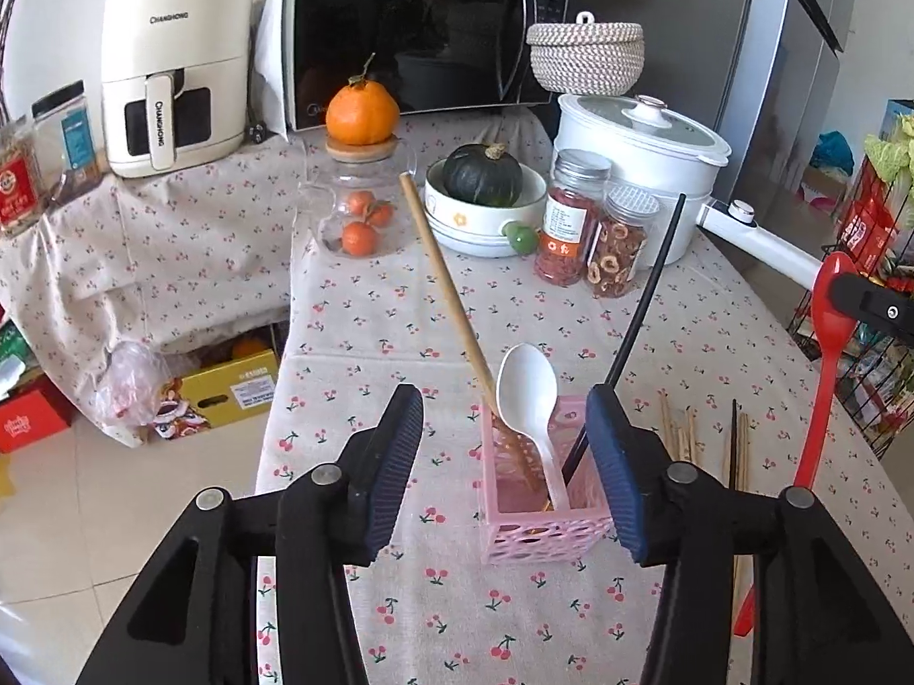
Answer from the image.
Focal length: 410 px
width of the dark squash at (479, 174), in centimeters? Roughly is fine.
10 cm.
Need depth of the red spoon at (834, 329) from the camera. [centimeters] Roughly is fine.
15 cm.
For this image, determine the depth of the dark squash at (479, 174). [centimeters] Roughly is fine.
46 cm.
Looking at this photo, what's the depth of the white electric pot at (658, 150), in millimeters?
409 mm.
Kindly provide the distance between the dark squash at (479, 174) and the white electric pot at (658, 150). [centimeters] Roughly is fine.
20 cm.
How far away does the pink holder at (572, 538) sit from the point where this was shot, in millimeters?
209 mm.
